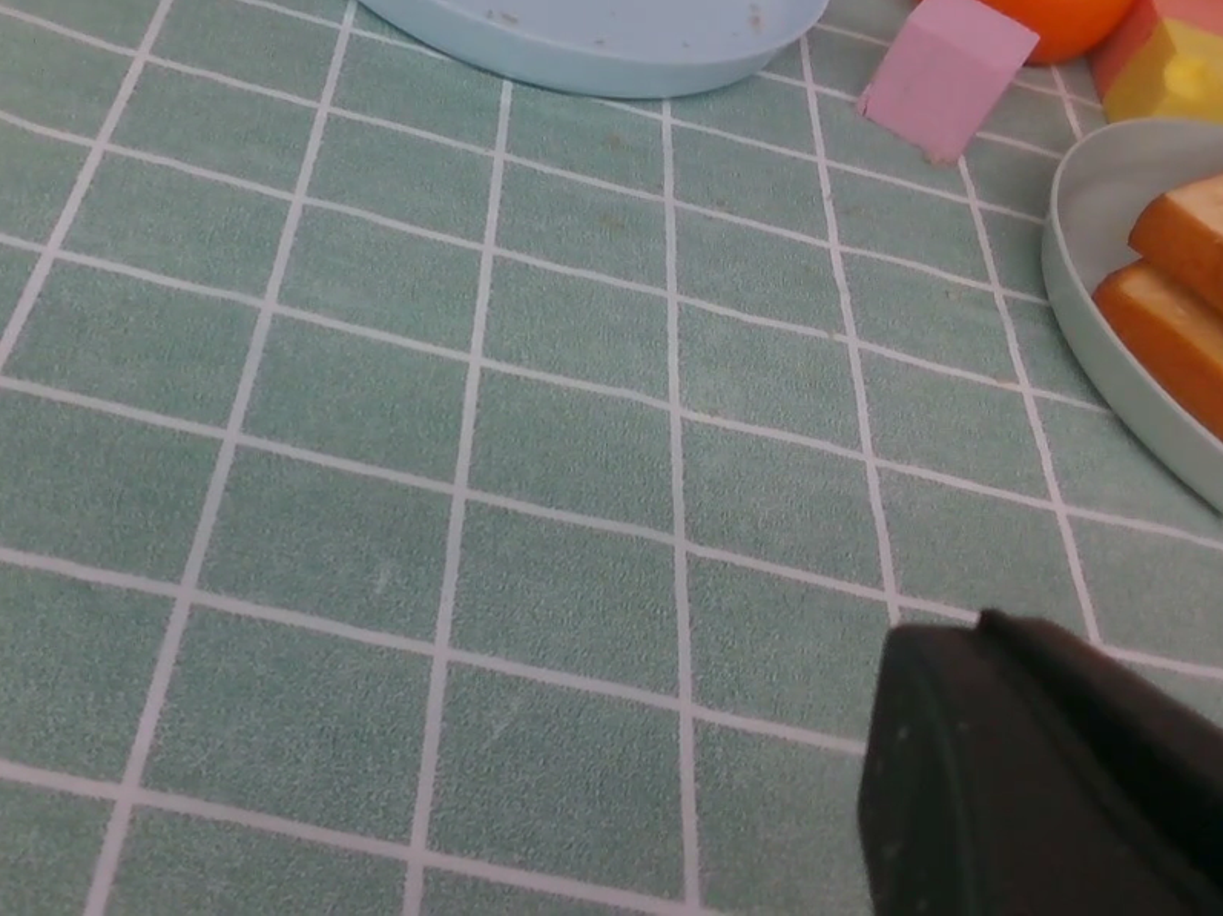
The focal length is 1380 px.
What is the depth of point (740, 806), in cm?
25.9
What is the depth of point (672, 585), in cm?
29.1
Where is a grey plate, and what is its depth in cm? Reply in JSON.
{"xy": [1137, 158], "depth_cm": 42.8}
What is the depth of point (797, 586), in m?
0.30
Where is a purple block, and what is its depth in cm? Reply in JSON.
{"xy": [959, 51], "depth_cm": 40.9}
